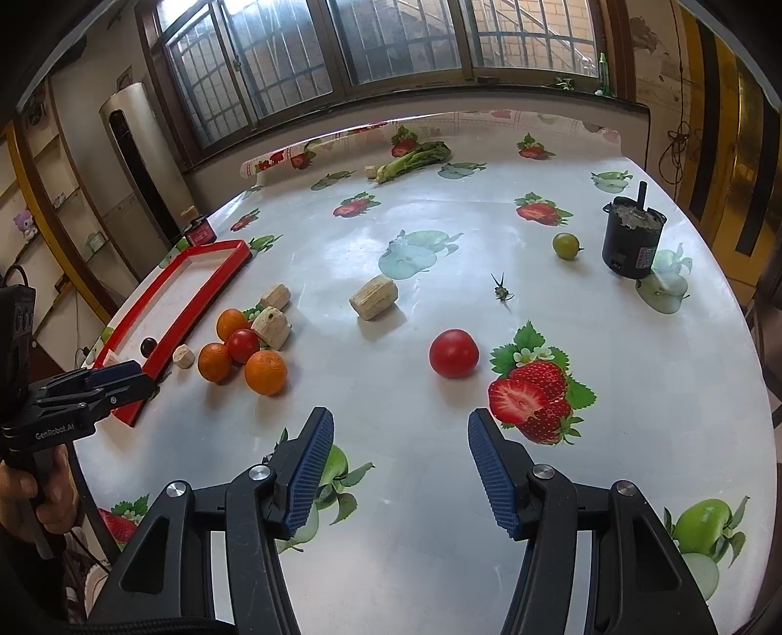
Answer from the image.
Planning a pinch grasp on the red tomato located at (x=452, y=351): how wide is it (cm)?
3.3 cm
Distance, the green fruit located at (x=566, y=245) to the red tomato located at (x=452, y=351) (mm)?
169 mm
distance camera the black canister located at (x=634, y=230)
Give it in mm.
193 mm
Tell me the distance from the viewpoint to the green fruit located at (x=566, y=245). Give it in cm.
24.8 cm
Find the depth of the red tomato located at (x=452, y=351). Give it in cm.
19.2 cm
